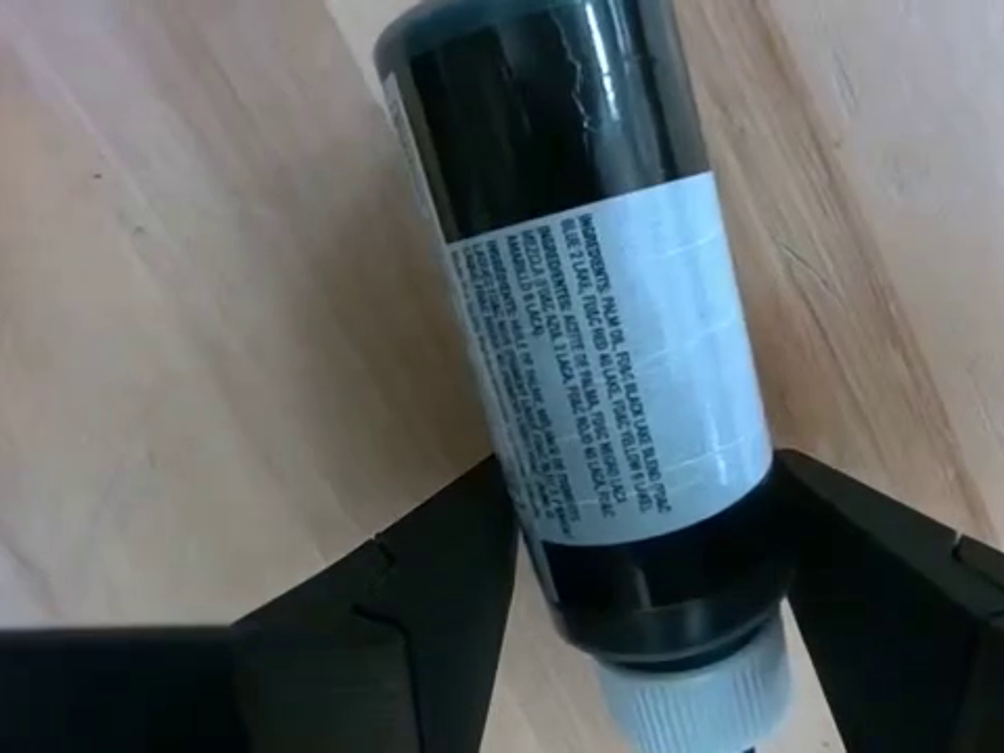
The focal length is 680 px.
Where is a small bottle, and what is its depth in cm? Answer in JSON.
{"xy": [544, 116], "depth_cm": 7.1}
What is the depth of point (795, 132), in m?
0.098
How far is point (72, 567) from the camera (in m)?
0.116
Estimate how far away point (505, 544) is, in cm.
9.1
